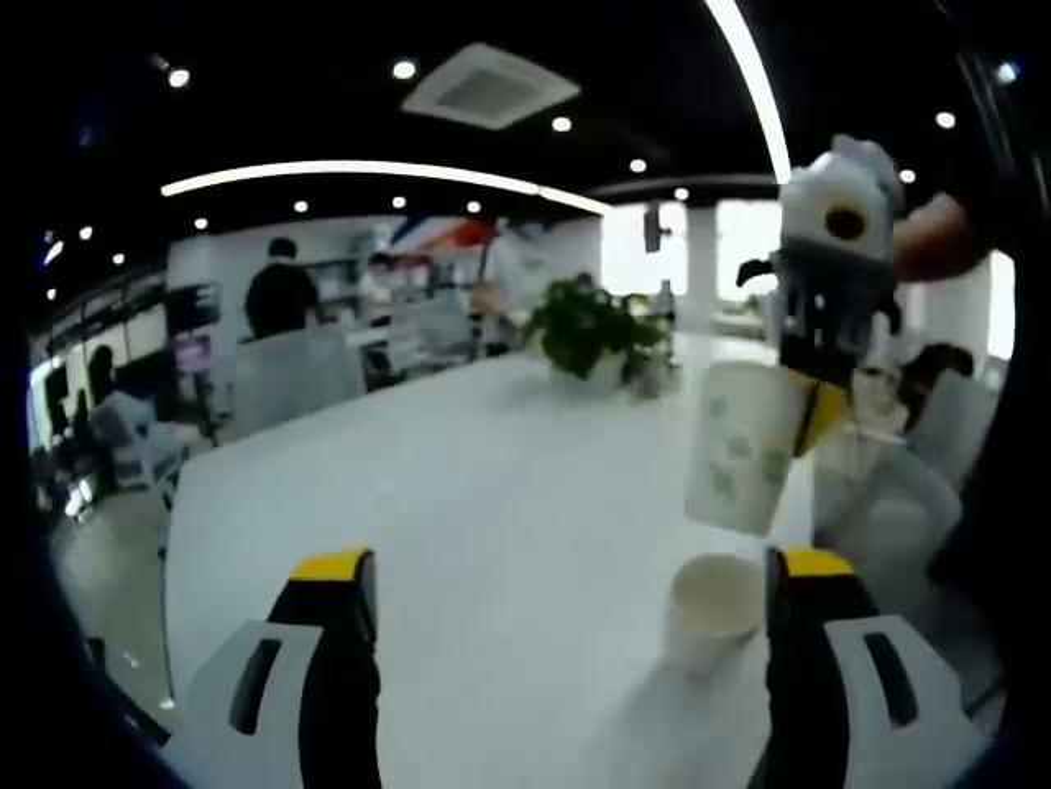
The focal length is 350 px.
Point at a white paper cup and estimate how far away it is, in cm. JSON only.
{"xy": [752, 401], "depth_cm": 15.4}
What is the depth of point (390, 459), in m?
0.605
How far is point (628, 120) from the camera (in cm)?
270.7
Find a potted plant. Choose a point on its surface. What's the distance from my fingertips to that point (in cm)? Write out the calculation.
Where the fingertips would meet: at (556, 540), depth ≈ 12.4 cm
Potted plant: at (585, 327), depth ≈ 80.7 cm
Ahead = object depth - fingertip depth = 80.7 - 12.4 = 68.3 cm
Right of the fingertips ≈ 5.5 cm
Down from the fingertips ≈ -23.0 cm
Total distance = √(ahead² + right² + down²) = √(68.3² + 5.5² + (-23.0)²) = 72.3 cm
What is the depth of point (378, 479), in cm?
53.5
